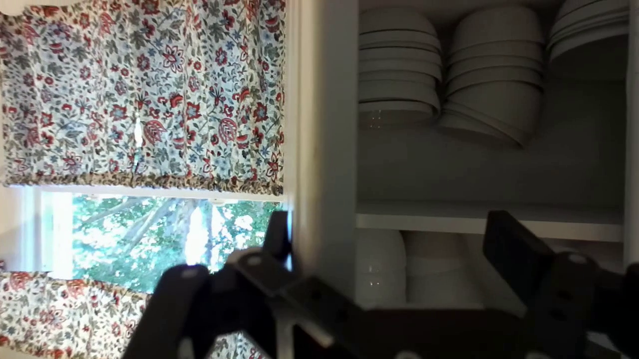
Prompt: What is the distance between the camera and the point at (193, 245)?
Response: 94.3 centimeters.

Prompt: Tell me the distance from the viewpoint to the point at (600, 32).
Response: 45.2 centimeters.

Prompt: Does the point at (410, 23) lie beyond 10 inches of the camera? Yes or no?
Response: Yes.

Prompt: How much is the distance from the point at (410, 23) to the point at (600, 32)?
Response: 24.2 centimeters.

